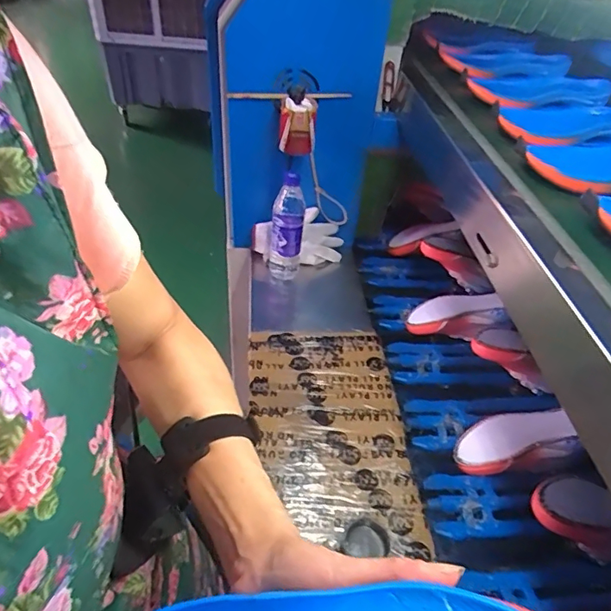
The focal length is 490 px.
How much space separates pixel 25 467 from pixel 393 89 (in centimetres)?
93.3

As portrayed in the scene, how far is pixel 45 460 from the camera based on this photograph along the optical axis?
19.8 centimetres

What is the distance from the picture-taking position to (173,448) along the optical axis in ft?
1.191

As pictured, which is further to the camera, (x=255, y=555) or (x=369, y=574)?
(x=255, y=555)

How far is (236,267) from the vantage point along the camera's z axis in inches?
44.00

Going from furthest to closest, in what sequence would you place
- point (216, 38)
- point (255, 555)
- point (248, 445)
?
point (216, 38) > point (248, 445) > point (255, 555)

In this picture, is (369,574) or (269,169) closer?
(369,574)

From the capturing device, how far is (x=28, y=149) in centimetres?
19.3

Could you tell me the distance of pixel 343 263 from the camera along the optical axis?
1.088 m

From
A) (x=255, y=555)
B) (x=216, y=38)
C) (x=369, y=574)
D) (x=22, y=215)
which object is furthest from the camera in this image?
(x=216, y=38)

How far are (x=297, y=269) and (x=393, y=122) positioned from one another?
35.0 cm

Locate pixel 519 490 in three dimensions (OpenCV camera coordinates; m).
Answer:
(0.318, 0.276, 0.730)

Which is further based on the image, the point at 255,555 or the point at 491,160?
the point at 491,160

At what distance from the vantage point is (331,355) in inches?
34.41

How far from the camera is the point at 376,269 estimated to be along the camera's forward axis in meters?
1.122

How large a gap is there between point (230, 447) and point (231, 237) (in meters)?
0.800

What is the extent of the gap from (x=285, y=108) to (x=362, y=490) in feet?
2.105

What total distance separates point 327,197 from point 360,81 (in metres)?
0.228

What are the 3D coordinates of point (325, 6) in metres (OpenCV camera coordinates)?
(0.035, -0.519, 0.850)

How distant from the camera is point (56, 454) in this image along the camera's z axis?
20.4 centimetres

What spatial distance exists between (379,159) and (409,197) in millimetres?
283

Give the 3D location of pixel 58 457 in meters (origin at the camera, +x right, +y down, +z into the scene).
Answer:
(-0.103, 0.064, 0.205)

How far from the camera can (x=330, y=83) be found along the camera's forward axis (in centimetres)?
95.0
